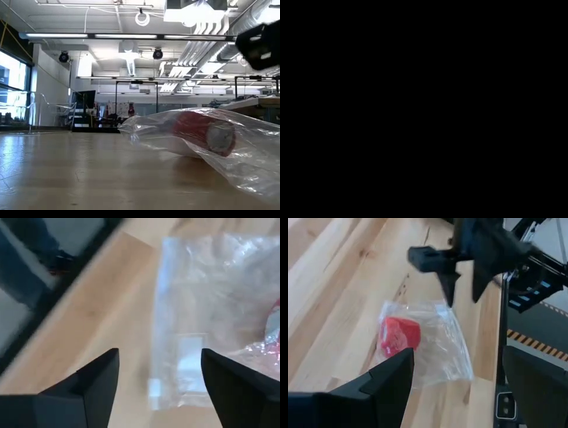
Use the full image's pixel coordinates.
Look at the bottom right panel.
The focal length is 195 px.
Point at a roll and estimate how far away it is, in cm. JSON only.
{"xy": [400, 335], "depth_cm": 31.5}
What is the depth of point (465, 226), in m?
0.25
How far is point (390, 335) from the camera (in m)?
0.32
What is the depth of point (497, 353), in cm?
40.5
